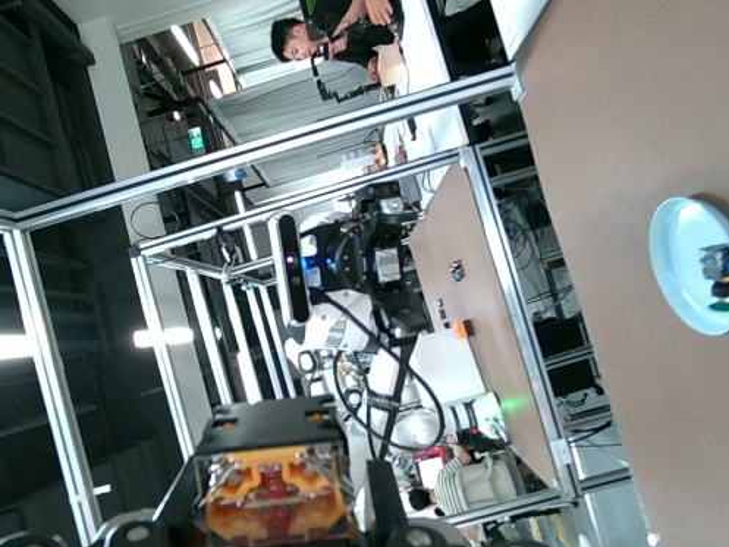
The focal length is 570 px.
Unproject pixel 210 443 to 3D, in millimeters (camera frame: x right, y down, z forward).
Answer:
(-37, 41, 134)

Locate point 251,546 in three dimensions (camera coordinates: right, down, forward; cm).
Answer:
(-2.6, 6.2, 12.6)

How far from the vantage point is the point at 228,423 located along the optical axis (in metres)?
0.147

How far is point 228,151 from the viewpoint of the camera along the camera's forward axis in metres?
1.241

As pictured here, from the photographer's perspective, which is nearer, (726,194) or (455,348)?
(726,194)

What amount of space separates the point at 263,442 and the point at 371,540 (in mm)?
33

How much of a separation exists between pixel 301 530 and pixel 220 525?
1.8cm

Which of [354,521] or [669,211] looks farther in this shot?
[669,211]

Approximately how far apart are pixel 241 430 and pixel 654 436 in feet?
3.564

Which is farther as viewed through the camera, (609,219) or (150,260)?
(150,260)

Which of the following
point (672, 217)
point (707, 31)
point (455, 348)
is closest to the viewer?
point (707, 31)

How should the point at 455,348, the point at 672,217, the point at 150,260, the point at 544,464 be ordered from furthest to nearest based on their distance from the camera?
1. the point at 455,348
2. the point at 150,260
3. the point at 544,464
4. the point at 672,217

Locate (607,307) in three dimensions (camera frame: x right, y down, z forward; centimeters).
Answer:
(45.7, 6.4, 109.1)

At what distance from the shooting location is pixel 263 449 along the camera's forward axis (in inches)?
5.13

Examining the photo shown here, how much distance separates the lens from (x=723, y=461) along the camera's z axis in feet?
2.753

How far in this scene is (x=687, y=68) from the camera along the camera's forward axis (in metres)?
0.690

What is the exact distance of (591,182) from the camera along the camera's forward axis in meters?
1.021

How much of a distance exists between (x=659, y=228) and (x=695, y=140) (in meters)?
0.141

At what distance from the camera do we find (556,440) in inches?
69.62

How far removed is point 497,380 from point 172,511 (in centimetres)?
228.6

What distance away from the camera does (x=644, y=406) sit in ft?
3.437

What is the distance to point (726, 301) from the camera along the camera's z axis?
0.698 metres
